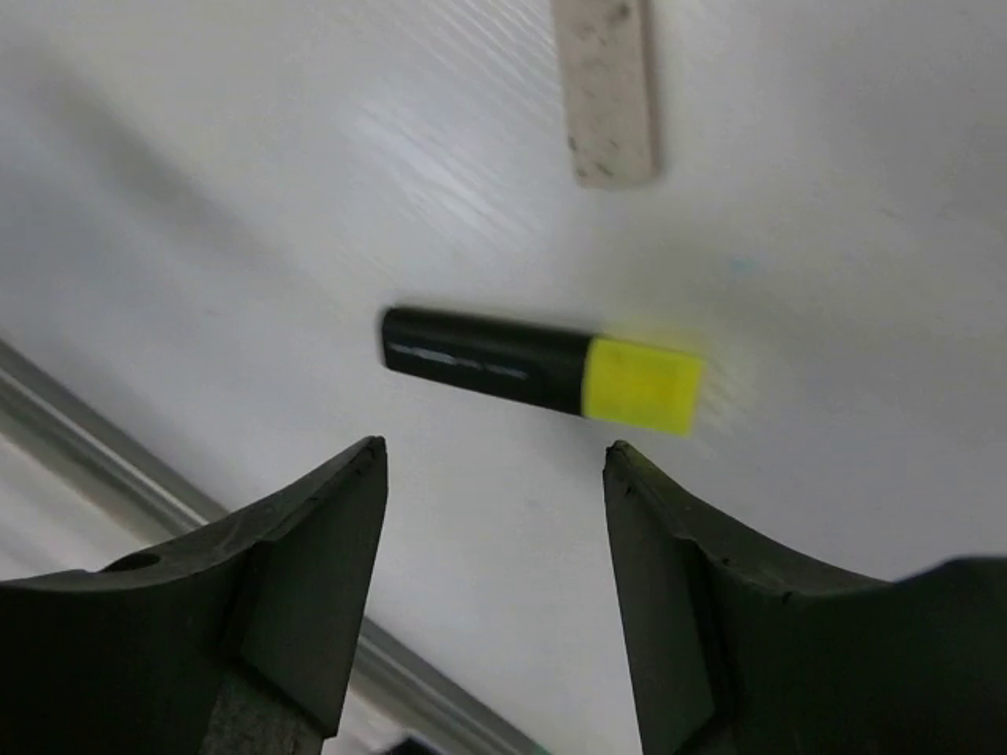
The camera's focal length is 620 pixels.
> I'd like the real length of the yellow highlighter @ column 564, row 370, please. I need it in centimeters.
It's 10.3 cm long.
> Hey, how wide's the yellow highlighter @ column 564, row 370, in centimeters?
It's about 2.4 cm across.
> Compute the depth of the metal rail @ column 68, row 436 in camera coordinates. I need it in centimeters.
About 32.5 cm.
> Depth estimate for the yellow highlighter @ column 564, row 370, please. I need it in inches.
Looks like 7.3 in.
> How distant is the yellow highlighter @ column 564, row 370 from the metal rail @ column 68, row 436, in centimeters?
Roughly 29.1 cm in a straight line.
